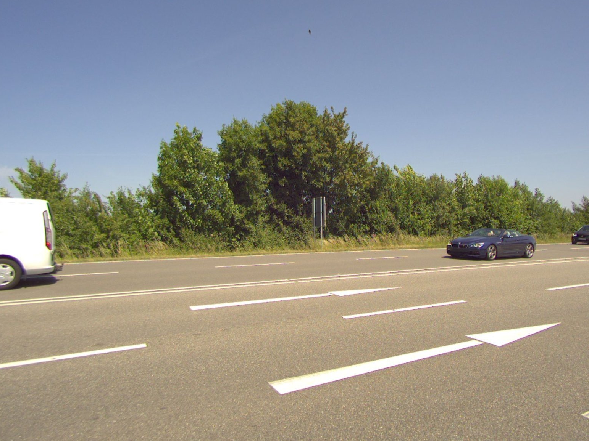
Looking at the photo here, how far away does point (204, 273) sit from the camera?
10.4 metres

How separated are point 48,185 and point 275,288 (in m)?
17.3

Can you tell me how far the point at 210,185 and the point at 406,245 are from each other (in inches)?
483

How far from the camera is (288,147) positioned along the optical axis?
23486 millimetres

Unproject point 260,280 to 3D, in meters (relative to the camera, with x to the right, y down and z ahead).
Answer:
(-0.85, 1.44, 9.36)

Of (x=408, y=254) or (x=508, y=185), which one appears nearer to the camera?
(x=408, y=254)

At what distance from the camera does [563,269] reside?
12044 mm

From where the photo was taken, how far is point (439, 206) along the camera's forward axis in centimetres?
3088

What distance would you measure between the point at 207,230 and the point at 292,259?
10057mm

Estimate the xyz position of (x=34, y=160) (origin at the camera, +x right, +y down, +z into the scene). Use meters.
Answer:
(-13.13, -2.92, 18.95)

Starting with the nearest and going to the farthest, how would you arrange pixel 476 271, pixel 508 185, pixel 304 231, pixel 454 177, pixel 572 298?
1. pixel 572 298
2. pixel 476 271
3. pixel 304 231
4. pixel 454 177
5. pixel 508 185

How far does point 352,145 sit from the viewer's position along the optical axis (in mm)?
24013

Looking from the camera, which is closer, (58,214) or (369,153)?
(58,214)

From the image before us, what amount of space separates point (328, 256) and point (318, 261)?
5.40 feet

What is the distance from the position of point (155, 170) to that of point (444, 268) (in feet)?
62.6

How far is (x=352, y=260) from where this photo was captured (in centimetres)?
1416

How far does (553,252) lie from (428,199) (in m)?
13.4

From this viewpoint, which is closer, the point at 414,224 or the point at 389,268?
the point at 389,268

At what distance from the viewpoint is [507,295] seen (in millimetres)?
7615

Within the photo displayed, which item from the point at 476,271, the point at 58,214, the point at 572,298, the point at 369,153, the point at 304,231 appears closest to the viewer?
the point at 572,298

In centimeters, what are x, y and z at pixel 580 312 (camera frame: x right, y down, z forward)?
(484, 150, 639)

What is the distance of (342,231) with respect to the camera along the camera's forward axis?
84.3 feet

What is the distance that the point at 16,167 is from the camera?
62.8 feet
